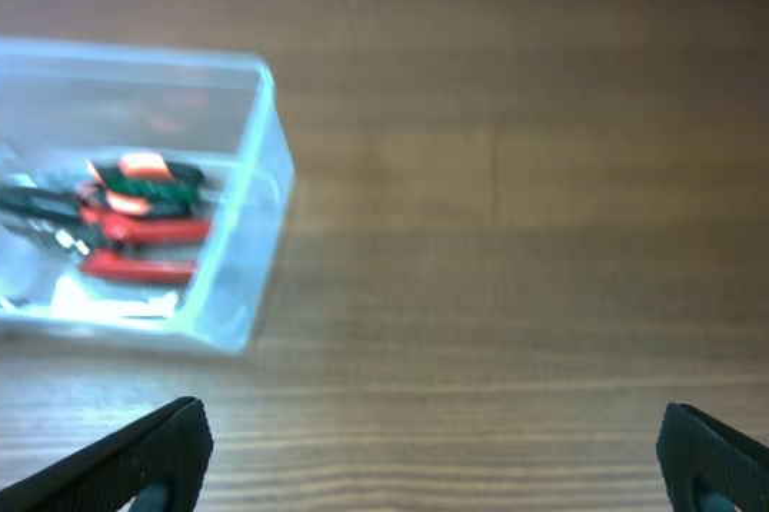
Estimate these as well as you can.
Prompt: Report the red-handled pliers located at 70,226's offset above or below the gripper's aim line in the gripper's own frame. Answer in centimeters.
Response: Down: 5.6 cm.

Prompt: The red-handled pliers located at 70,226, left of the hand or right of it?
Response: Left.

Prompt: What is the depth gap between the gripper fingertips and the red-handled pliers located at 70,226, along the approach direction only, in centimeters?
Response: Approximately 25.3 cm.

